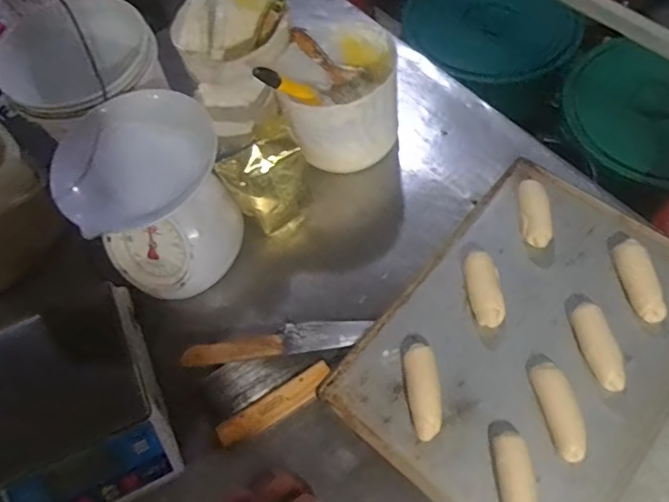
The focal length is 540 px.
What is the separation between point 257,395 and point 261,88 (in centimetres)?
42.5

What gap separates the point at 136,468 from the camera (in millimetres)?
602

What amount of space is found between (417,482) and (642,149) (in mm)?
966

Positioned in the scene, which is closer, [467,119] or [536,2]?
[467,119]

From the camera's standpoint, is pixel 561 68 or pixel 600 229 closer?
pixel 600 229

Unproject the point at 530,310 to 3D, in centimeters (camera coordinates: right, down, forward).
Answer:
(25.1, 7.6, 67.8)

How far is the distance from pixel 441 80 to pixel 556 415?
0.570 metres

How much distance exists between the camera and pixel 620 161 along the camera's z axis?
3.943 ft

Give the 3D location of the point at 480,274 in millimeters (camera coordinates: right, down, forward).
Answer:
(187, 30, 679)

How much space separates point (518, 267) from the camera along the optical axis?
70.8cm

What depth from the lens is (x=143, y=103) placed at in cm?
65.9

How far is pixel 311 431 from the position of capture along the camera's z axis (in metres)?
0.648

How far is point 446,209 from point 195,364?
1.302ft

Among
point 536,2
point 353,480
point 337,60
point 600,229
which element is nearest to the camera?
point 353,480

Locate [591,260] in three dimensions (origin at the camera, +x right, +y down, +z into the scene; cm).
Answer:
(34.0, 1.3, 69.8)

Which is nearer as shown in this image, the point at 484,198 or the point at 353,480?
the point at 353,480

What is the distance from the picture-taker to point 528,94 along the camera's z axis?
1277 millimetres

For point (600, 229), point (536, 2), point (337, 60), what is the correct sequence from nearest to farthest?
point (600, 229)
point (337, 60)
point (536, 2)

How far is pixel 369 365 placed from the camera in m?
0.663

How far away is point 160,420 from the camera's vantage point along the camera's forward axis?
60.9 centimetres

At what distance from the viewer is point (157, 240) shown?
0.712 metres

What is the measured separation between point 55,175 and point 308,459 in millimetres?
449

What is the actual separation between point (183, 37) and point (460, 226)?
486 mm
